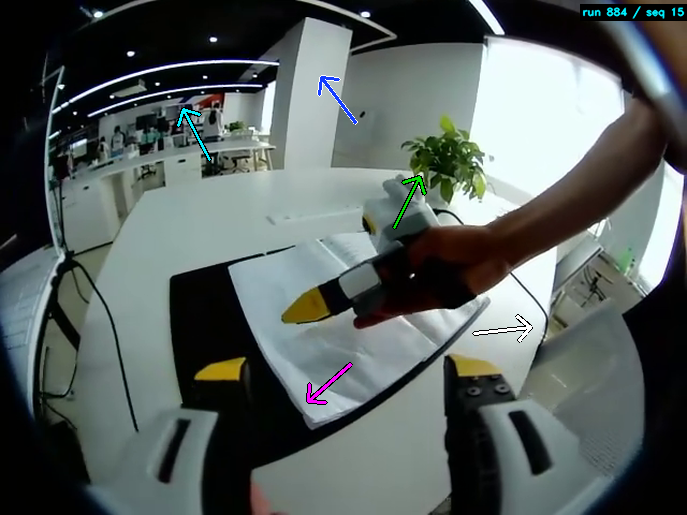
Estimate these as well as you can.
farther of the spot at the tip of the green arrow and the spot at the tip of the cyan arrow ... The spot at the tip of the cyan arrow.
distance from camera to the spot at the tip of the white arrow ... 30.6 cm.
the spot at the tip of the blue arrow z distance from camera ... 217.8 cm.
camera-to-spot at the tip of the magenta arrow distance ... 18.9 cm.
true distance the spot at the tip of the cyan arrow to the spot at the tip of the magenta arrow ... 534.9 cm.
